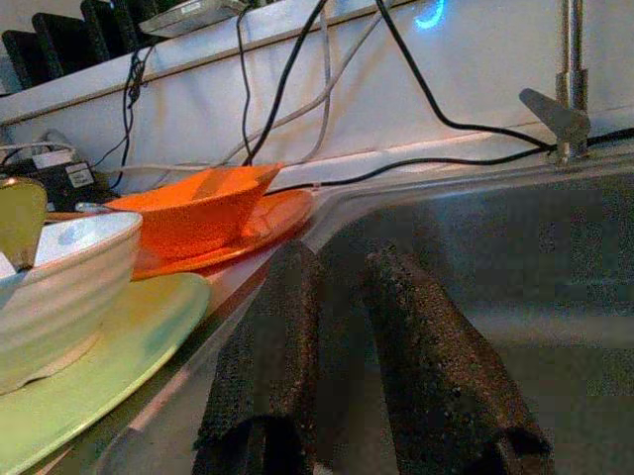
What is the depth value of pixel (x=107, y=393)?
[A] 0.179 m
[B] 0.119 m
[A]
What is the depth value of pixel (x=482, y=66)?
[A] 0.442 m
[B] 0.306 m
[A]
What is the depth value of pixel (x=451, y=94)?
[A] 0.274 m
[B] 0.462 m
[B]
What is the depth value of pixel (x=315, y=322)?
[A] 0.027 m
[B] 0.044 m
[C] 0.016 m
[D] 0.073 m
[D]
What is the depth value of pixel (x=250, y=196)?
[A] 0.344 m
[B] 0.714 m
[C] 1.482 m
[A]
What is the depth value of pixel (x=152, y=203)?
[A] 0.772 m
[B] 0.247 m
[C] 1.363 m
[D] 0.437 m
[D]
